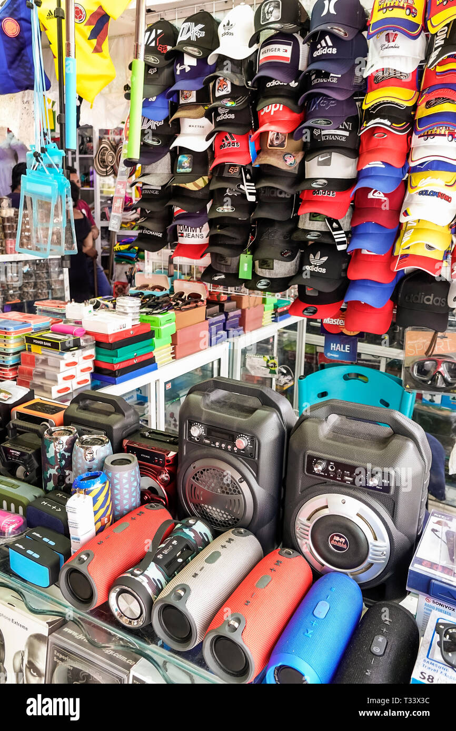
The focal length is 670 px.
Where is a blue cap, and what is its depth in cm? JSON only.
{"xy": [372, 291], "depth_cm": 216.3}
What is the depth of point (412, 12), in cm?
193.1
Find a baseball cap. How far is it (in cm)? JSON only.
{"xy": [334, 82], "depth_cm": 206.4}
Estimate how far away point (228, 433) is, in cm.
146.6
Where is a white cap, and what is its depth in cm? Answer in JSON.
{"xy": [395, 52], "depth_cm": 195.4}
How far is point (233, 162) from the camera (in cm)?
223.2
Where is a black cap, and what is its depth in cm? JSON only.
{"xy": [422, 302], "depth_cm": 213.0}
